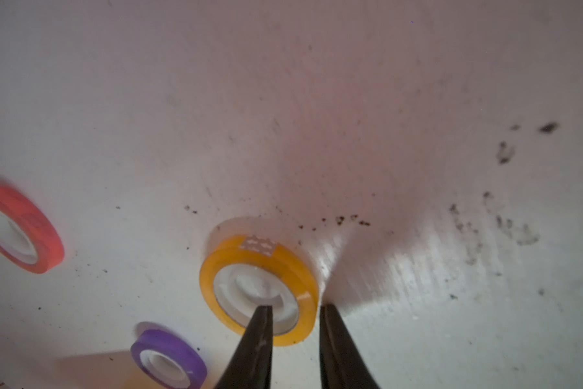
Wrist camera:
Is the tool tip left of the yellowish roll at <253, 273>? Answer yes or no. No.
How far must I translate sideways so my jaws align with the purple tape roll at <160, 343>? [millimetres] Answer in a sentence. In the left-right direction, the purple tape roll at <160, 343> is displaced from the claw by 93 millimetres to the left.
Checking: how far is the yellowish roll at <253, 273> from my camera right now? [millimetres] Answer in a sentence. The z-distance from the camera to the yellowish roll at <253, 273> is 91 millimetres.
